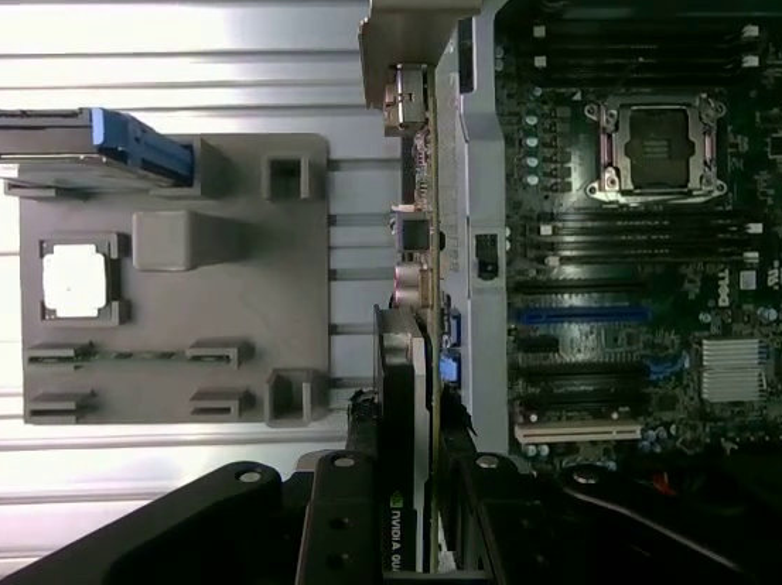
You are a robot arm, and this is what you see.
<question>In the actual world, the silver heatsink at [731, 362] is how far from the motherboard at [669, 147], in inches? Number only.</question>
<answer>6.3</answer>
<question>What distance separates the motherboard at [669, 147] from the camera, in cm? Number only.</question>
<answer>39.1</answer>
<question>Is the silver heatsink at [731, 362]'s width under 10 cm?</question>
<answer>yes</answer>
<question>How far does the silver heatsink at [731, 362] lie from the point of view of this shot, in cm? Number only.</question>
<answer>39.3</answer>
